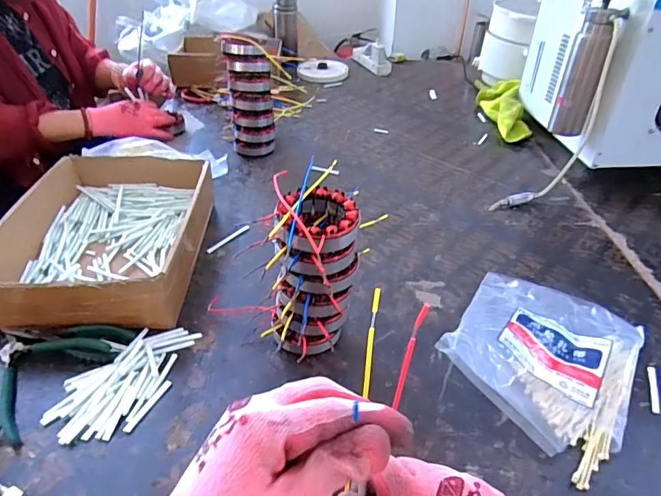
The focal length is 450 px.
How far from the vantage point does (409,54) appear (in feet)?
5.172

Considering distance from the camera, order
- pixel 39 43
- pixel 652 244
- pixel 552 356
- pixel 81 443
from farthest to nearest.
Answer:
pixel 39 43
pixel 652 244
pixel 552 356
pixel 81 443

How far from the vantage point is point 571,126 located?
2.787 ft

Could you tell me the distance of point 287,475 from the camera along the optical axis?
0.699 ft

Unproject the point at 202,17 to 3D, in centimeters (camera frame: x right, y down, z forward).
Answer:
(-39.9, -71.8, 140.0)

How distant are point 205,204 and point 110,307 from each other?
0.239m

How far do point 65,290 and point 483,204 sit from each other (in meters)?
0.684

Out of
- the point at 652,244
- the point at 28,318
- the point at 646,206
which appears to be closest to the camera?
the point at 28,318

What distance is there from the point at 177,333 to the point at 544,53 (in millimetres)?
968

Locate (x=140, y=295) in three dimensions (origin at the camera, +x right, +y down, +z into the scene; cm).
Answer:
(-22.7, 5.7, 53.6)

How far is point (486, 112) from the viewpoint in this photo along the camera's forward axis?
115.3cm

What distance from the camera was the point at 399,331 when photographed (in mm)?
584

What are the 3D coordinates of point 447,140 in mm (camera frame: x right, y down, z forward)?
(274, -252, 1051)

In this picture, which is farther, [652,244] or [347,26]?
[347,26]

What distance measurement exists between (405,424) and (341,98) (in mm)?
1111

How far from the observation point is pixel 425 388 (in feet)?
1.693

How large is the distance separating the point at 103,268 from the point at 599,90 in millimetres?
859

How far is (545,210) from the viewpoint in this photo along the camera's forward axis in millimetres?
811

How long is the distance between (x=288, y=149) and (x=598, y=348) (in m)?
0.704

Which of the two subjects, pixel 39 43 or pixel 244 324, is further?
pixel 39 43

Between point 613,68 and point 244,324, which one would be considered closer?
point 244,324

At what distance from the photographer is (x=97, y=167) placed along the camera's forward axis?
2.535 ft

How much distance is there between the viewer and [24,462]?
0.436 metres
